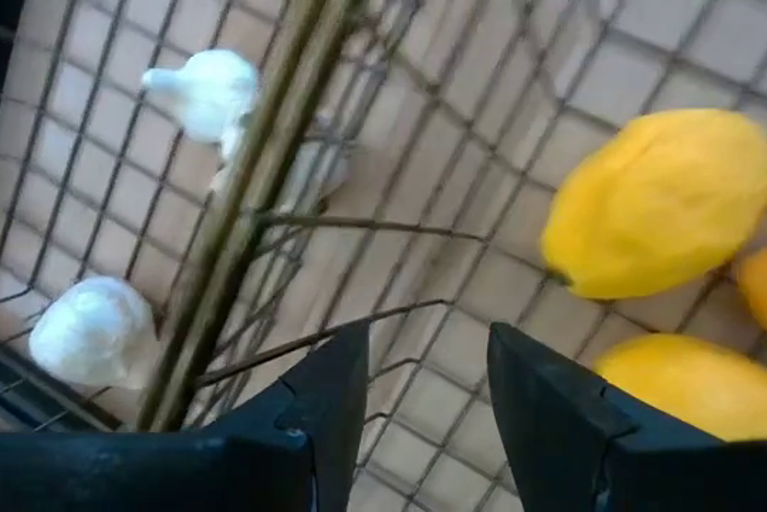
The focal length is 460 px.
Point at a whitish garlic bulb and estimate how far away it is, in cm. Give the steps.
Location: (94, 343)
Edge pixels: (92, 384), (96, 278)
Apparent size = sqrt((96 - 92)^2 + (384 - 278)^2) = 106 px
True size ≈ 4.7 cm
Distance from the camera = focal length * true size / apparent size = 460 * 4.7 / 106 = 20.4 cm
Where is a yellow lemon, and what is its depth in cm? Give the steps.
Location: (662, 201)
Edge pixels: (609, 142), (714, 268)
Apparent size = sqrt((714 - 609)^2 + (268 - 142)^2) = 164 px
True size ≈ 4.5 cm
Distance from the camera = focal length * true size / apparent size = 460 * 4.5 / 164 = 12.6 cm
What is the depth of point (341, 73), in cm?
18.9
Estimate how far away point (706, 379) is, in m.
0.14
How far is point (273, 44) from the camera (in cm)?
19.4
